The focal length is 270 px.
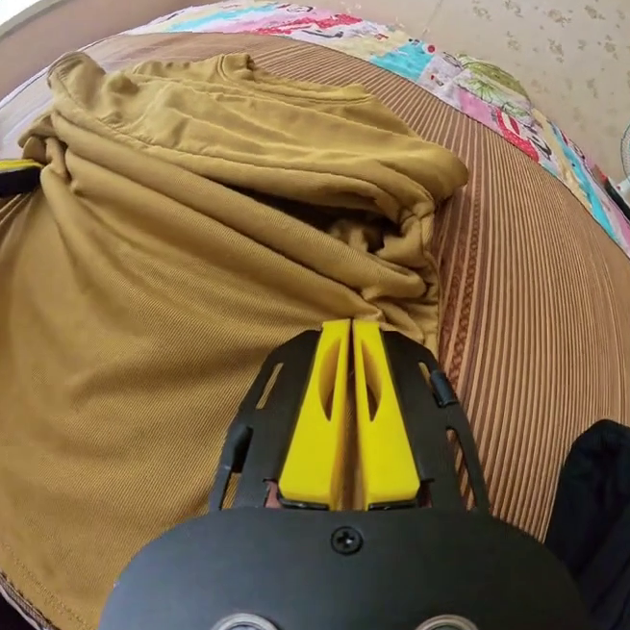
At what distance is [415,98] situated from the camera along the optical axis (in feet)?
1.366

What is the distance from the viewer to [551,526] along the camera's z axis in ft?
0.419

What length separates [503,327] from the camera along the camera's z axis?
21.9 cm

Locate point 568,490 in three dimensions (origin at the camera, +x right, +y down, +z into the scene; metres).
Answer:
(0.218, 0.150, 0.134)

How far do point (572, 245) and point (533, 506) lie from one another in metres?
0.453

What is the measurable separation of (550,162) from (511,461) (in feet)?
2.777

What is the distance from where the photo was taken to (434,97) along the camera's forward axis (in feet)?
1.502

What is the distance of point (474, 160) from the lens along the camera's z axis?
0.354m

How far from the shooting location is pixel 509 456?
6.53 inches

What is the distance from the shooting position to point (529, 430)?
0.179 meters

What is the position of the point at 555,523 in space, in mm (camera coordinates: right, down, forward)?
(202, 177, 126)

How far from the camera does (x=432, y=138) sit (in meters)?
0.356

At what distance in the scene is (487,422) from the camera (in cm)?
17.6

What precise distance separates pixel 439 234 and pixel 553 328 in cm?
18.1

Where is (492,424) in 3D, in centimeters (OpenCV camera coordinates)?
(14.2, 8.7, 17.6)
